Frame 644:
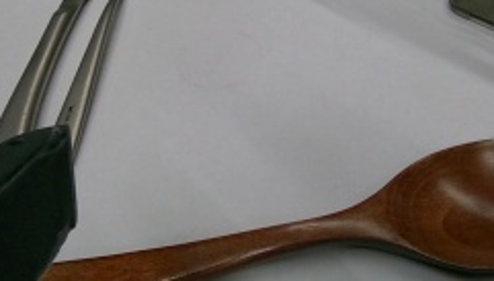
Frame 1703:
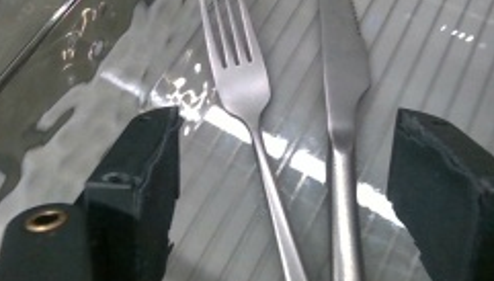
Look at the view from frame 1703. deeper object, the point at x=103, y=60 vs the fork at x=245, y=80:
fork at x=245, y=80
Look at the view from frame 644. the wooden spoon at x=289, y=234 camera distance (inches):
5.6
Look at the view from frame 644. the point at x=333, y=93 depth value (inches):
7.2
